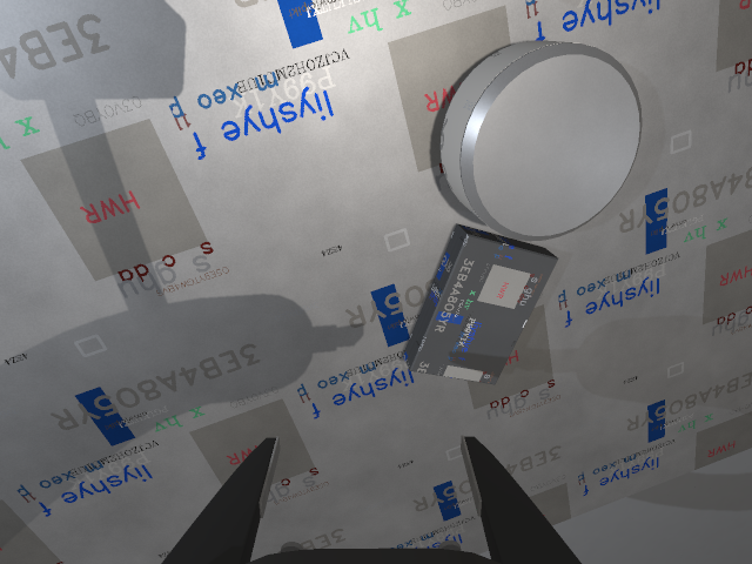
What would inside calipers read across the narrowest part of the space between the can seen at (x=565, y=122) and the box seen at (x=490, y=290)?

0.7cm

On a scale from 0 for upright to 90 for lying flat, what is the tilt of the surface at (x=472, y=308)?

90 degrees

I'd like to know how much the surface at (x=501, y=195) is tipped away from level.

0 degrees

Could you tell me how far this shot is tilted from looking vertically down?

29 degrees

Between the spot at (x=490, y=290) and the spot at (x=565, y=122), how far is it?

9.1cm

